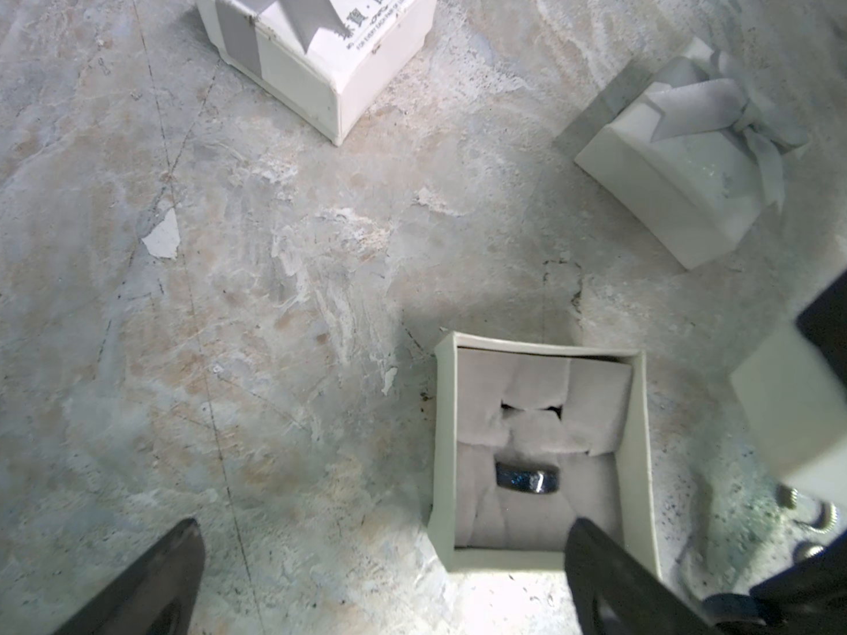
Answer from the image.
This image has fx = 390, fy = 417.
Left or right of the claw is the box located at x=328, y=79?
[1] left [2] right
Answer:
[1]
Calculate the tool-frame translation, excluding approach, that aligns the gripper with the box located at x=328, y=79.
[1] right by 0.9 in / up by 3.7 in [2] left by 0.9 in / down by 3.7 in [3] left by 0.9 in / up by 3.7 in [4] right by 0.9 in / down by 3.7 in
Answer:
[3]
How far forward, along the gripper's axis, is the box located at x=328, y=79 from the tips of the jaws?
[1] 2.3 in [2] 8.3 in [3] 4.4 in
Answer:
[3]
